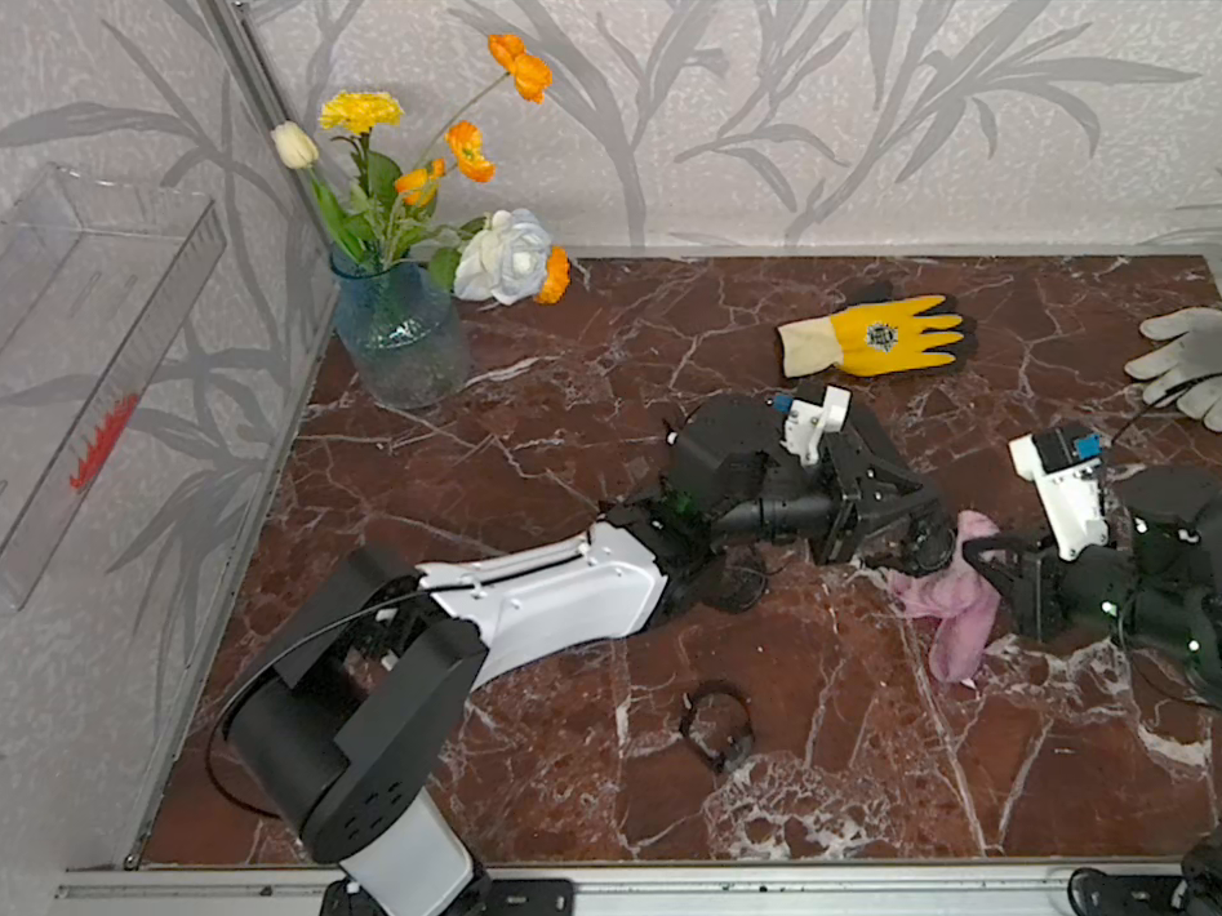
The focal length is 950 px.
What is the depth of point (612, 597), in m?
0.598
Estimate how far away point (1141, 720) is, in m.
0.861
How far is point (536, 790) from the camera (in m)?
0.822
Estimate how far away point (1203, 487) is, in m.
0.576
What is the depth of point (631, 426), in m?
1.069
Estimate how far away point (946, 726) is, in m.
0.859
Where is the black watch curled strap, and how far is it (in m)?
(718, 714), 0.863 m
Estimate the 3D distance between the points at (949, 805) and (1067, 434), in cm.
36.9
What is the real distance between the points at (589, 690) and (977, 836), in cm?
36.2
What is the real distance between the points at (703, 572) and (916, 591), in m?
0.233
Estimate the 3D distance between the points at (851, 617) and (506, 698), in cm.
33.2
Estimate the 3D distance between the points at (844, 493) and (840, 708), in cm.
28.3
